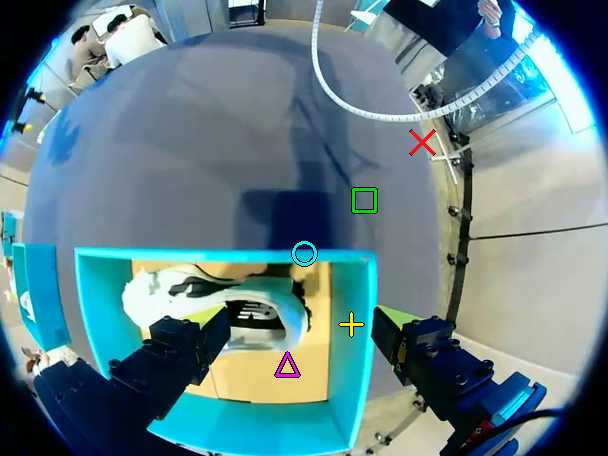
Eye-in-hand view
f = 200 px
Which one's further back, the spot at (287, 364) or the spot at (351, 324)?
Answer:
the spot at (287, 364)
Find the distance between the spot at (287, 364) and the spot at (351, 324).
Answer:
15.6cm
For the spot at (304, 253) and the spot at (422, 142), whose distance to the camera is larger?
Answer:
the spot at (422, 142)
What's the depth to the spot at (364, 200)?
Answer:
32.7cm
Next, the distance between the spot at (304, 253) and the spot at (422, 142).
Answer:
39.4cm
